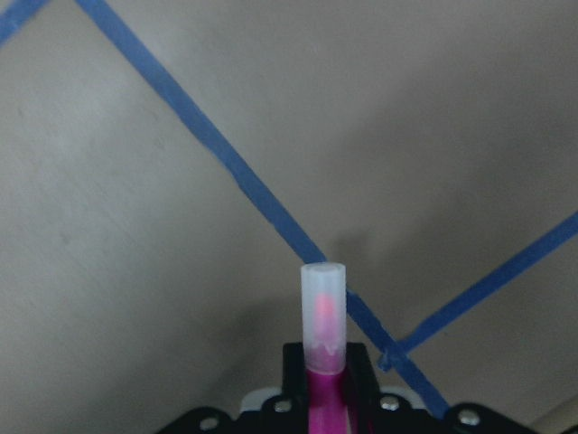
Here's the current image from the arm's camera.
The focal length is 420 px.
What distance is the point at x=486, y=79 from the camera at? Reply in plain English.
Maybe 192 millimeters.
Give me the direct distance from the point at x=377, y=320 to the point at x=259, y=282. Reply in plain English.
roughly 65 millimeters
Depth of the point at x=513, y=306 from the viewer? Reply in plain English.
Somewhere near 218 millimeters.
